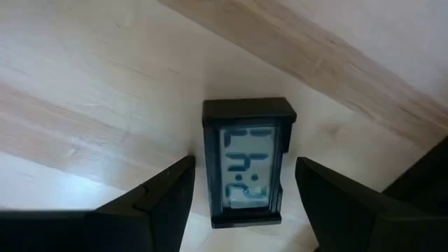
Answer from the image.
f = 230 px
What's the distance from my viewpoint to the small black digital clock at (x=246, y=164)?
About 9.9 centimeters.
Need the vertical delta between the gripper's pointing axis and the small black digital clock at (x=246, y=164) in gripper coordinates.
Up 0.5 centimeters.
